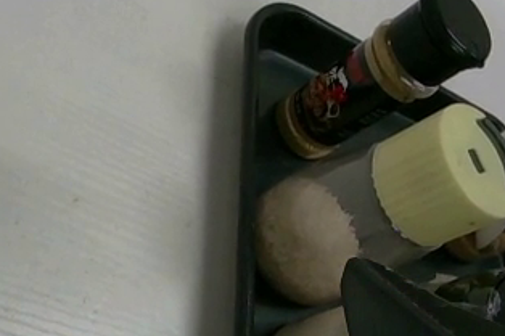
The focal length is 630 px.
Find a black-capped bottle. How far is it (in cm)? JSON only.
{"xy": [439, 37], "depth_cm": 25.8}
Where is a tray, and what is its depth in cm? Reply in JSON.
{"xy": [290, 45], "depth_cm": 35.7}
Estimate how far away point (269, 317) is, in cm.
28.8
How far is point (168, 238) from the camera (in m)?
0.275
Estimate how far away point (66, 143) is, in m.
0.265
